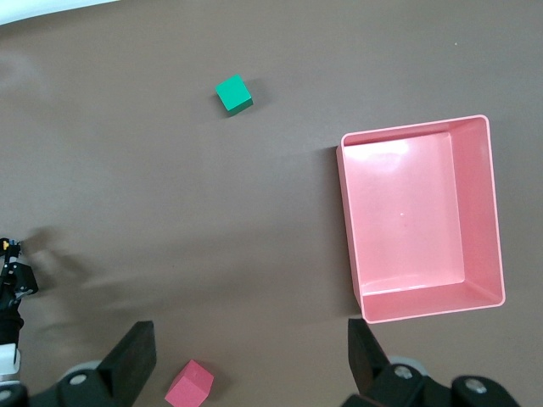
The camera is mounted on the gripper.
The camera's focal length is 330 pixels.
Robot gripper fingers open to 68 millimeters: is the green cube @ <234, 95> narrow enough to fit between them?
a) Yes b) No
a
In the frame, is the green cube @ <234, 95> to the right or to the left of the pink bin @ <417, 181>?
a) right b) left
b
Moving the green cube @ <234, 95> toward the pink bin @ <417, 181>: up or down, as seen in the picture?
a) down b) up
a
